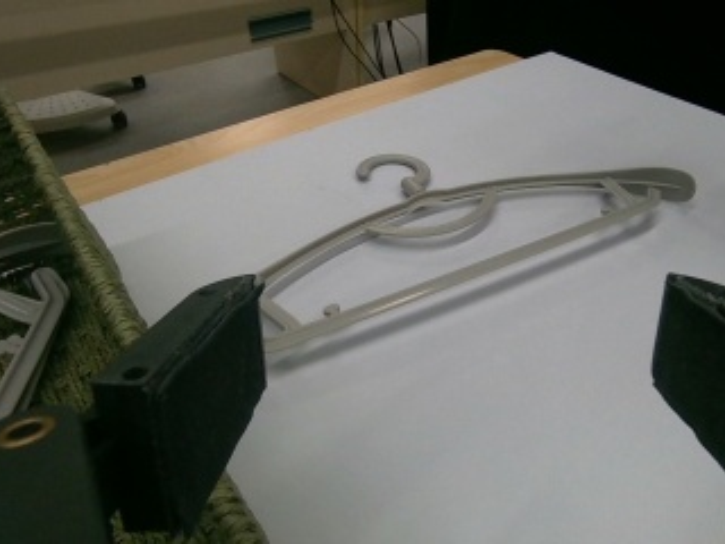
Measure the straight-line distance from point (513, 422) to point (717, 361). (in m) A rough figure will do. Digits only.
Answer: 0.19
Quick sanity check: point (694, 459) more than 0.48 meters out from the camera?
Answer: no
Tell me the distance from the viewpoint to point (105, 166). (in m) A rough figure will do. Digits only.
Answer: 0.48
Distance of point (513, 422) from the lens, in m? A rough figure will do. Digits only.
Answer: 0.25
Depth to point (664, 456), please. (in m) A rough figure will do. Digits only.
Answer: 0.23
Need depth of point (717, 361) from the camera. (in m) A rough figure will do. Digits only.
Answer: 0.07
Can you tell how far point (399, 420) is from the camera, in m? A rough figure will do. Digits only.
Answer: 0.26
